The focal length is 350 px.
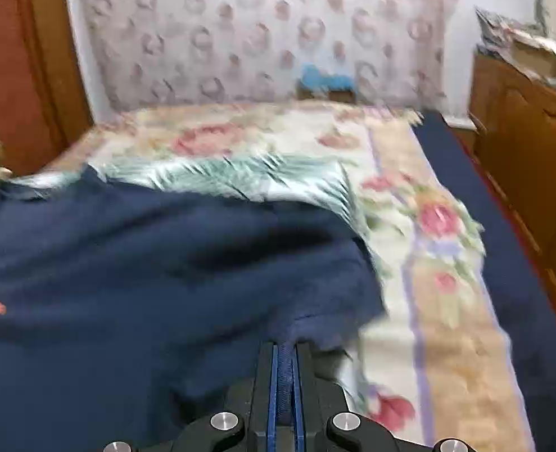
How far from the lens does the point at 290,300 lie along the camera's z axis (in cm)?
19.7

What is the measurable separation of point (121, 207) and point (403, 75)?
1914 mm

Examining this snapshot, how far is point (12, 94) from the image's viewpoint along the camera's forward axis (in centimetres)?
93.1

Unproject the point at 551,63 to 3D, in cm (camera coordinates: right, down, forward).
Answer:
(110.7, -71.6, 99.2)

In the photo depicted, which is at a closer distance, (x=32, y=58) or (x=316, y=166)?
(x=316, y=166)

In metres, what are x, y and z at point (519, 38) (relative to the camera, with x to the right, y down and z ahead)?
(1.082, -0.903, 1.143)

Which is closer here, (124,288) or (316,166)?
(124,288)

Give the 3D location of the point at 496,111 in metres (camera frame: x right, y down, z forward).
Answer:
(1.118, -0.633, 1.495)

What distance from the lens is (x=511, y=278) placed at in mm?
548

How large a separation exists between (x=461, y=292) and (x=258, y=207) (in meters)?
0.437

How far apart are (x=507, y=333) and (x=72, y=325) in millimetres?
573

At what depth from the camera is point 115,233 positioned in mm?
246

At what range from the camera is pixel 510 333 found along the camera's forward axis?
17.70 inches

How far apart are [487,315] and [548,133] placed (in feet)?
3.522

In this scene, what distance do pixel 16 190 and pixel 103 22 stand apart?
6.515 ft

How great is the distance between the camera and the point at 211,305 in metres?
0.197

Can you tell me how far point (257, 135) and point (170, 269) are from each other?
958mm

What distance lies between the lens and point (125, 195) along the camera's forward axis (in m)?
0.285

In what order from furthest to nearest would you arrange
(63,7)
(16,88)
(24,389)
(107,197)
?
(63,7) > (16,88) > (107,197) > (24,389)

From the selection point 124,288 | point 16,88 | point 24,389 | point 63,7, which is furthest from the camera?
point 63,7

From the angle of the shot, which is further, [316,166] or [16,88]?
[16,88]

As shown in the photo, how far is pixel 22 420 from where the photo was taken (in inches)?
5.04

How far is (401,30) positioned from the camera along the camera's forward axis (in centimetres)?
162.7
